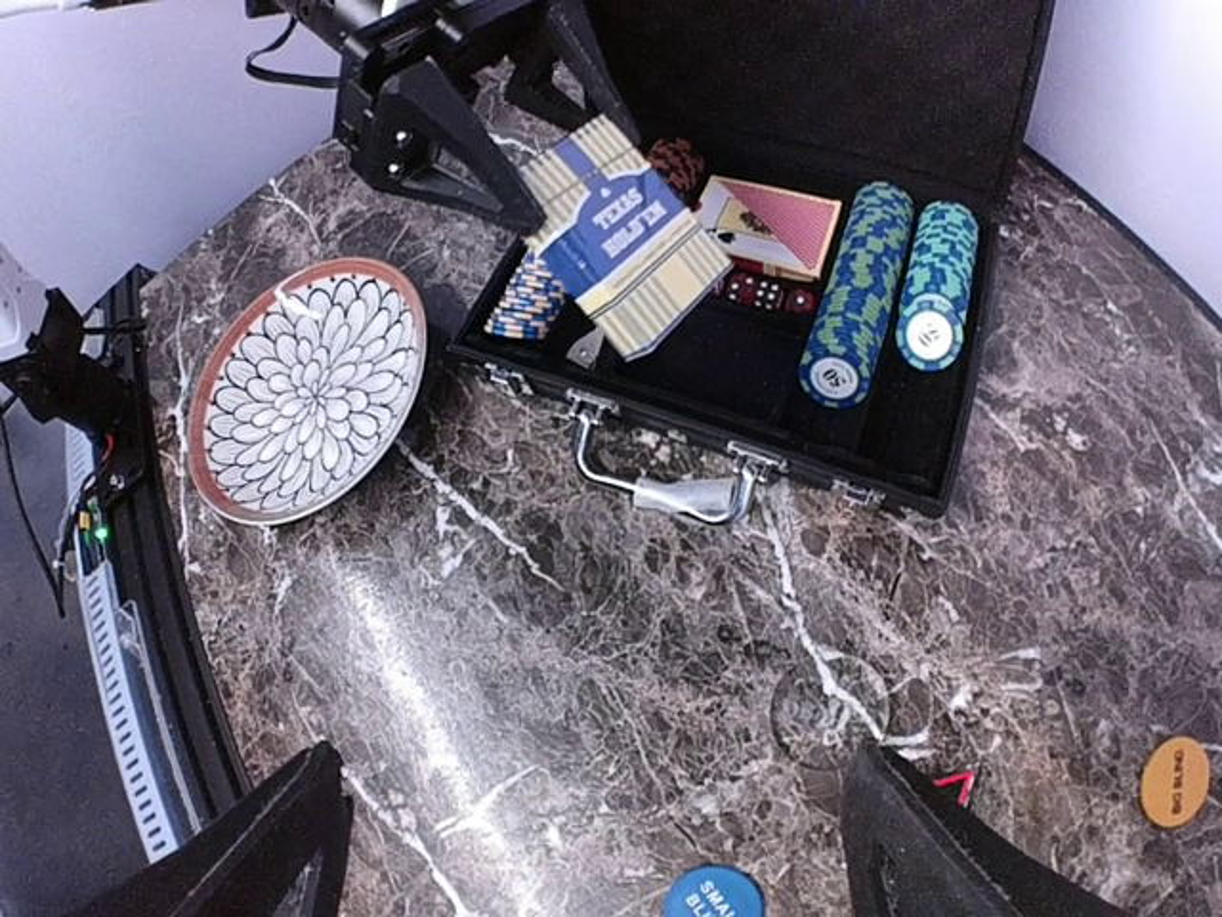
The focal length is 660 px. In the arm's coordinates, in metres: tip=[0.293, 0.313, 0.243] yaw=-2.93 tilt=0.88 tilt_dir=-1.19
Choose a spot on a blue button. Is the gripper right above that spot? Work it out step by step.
Blue button: at (711, 889)
Where the gripper would land: (693, 751)
Offset right in the picture ≈ 0.007 m
Offset up in the picture ≈ -0.072 m
Picture right, in the arm's axes = (cos(yaw), sin(yaw)) = (cos(-2.93), sin(-2.93)) = (-0.978, -0.210)
Picture up, in the arm's axes = (-sin(yaw), cos(yaw)) = (0.210, -0.978)
Move = offset right × picture right + offset up × picture up = 0.007 × (-0.978, -0.210) + (-0.072) × (0.210, -0.978) = (-0.022, 0.069) m
Target = tip + move = (0.293, 0.313) + (-0.022, 0.069) = (0.271, 0.382) m
Length of the move = √((-0.022)² + 0.069²) = 0.072 m
Lined up (within 0.02 m)? 0.072 ≥ 0.02, so no
